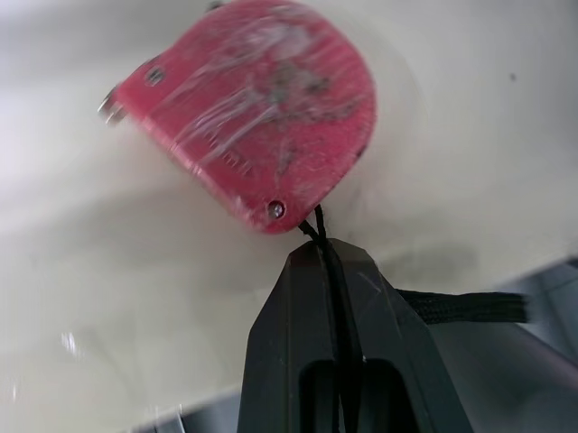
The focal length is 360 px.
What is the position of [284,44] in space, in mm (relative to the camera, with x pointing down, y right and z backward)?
(-44, -2, -90)

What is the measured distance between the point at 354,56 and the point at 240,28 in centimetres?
3.0

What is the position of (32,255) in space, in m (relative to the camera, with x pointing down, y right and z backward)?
(0.010, -0.069, -0.093)

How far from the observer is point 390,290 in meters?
0.073

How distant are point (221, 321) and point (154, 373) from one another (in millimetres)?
21

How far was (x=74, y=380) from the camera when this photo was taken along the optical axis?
90mm

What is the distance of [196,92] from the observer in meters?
0.085

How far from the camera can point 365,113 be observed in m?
0.090

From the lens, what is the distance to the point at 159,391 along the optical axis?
0.091 m

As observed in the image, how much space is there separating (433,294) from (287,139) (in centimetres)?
6.1

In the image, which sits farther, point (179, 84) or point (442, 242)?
point (442, 242)

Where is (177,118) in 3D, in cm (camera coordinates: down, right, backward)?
(-2.3, -2.7, -8.3)

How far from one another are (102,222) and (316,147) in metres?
0.061

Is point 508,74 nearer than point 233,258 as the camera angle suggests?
No

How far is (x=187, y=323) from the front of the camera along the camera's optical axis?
9.4cm

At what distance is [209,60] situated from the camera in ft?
0.285

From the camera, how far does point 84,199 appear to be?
0.097m

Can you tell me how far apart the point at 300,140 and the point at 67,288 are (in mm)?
72

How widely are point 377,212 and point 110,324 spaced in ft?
0.260

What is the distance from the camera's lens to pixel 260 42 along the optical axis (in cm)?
8.9

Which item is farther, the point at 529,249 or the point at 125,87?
the point at 529,249
